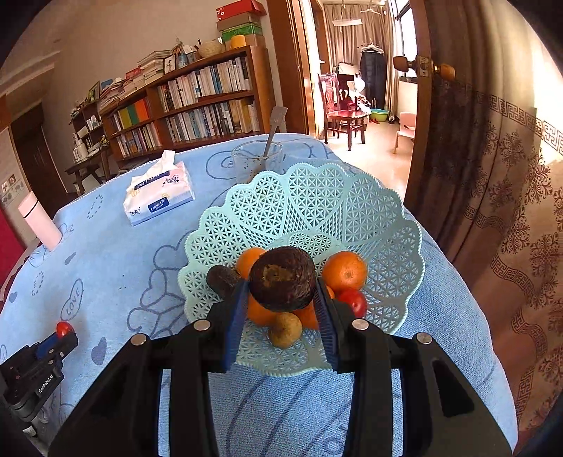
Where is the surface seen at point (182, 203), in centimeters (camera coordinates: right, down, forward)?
(-16.4, -4.5, 34.0)

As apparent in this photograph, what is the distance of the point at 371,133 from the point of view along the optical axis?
2871 millimetres

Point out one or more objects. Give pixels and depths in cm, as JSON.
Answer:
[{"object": "dark wrinkled fruit", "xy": [282, 278], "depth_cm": 11.0}]

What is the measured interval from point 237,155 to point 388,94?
14.768ft

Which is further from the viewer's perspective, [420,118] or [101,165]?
[101,165]

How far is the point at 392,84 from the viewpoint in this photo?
119.40 inches

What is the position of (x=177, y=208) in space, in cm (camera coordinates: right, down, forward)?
(-16.9, -3.6, 33.5)

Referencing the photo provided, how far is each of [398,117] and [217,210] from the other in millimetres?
4373

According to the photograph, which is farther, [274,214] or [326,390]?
[274,214]

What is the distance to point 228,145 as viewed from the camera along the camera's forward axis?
1.485 ft

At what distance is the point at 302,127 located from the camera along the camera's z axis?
4.097 feet

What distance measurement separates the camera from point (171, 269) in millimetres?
240

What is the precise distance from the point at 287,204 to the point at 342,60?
16.517 feet

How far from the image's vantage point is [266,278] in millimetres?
113

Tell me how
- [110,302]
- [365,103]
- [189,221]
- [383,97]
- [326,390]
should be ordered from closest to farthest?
[326,390]
[110,302]
[189,221]
[365,103]
[383,97]

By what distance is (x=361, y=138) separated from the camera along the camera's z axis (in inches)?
99.95

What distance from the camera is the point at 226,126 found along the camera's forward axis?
1.21 m

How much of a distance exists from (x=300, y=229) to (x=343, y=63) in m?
5.00
